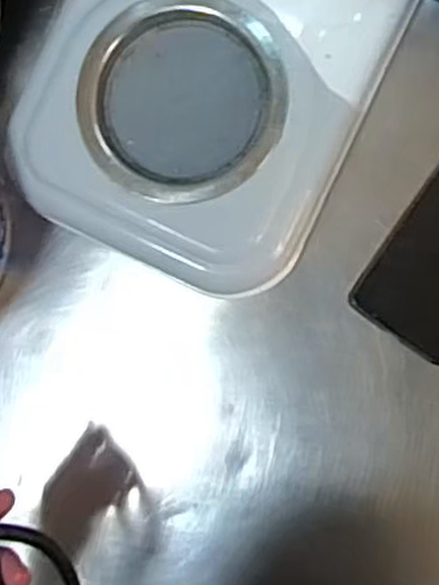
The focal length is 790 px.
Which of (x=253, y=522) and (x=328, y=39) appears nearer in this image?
(x=328, y=39)

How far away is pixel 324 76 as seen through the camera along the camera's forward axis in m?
0.50

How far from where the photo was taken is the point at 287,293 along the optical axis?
0.55 m

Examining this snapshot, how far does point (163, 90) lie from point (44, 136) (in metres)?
0.09

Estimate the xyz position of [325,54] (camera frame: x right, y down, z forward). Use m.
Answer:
(0.069, -0.154, 0.501)

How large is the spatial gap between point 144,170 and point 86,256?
84 millimetres

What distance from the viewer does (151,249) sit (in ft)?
1.75

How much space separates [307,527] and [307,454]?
0.05 m

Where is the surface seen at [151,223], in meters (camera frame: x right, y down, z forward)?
(-0.046, -0.047, 0.528)

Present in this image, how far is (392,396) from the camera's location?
1.809 feet

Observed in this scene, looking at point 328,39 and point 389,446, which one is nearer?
point 328,39

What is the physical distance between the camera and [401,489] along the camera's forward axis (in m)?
0.55

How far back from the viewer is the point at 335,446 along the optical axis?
1.828 ft

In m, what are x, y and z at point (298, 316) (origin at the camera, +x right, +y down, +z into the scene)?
(0.054, 0.016, 0.554)

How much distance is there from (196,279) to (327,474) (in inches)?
6.25

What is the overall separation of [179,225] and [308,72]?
13.1 centimetres

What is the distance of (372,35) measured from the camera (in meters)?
0.51

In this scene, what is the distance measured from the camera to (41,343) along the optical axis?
1.896ft

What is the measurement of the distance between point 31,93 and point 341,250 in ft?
0.79

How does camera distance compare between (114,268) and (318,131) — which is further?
(114,268)

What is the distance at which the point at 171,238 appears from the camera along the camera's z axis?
529 mm
